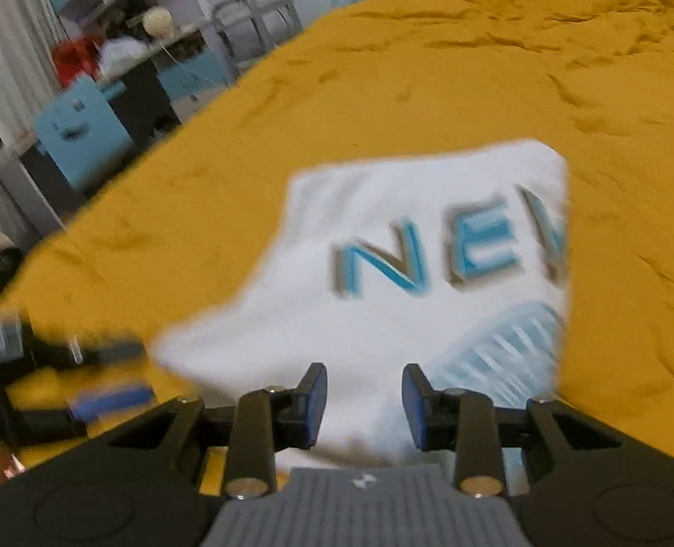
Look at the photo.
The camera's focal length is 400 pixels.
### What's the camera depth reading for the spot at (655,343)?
19.8 cm.

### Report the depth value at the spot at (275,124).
66.6 cm.

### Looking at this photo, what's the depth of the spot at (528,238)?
25.8 cm.

